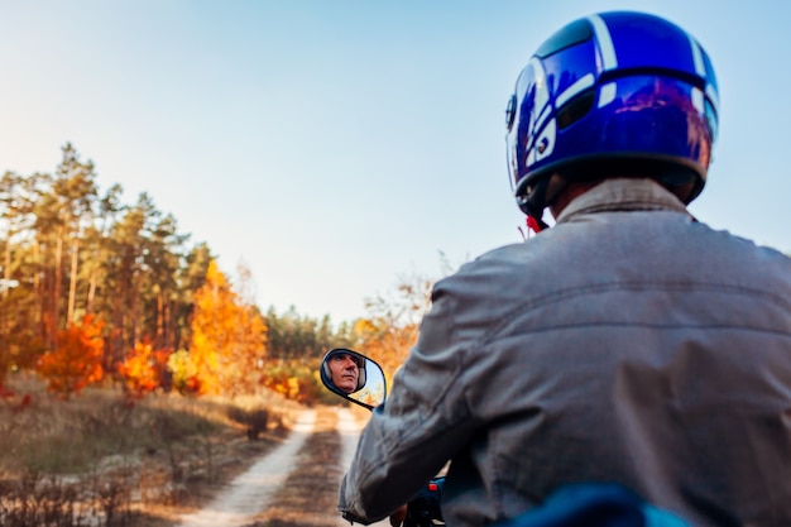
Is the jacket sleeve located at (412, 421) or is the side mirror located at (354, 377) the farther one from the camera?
Looking at the jacket sleeve located at (412, 421) and the side mirror located at (354, 377), the one further back is the side mirror.
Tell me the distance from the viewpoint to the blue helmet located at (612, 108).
The image puts the blue helmet located at (612, 108) at a depth of 4.7 feet.
